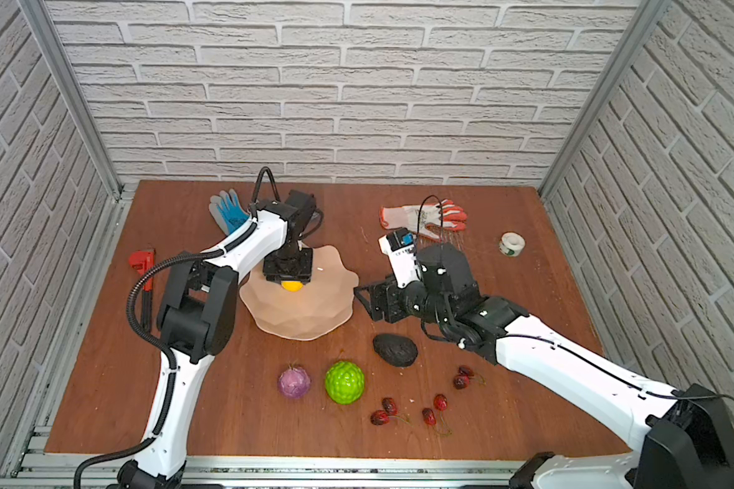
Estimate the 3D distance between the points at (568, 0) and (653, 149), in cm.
34.2
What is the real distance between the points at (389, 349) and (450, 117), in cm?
59.8
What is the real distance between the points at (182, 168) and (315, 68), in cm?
46.4
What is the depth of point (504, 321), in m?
0.588
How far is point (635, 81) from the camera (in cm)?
96.0
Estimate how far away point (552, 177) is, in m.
1.227
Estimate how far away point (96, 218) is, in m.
1.189
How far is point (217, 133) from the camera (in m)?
1.146
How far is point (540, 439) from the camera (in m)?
0.840
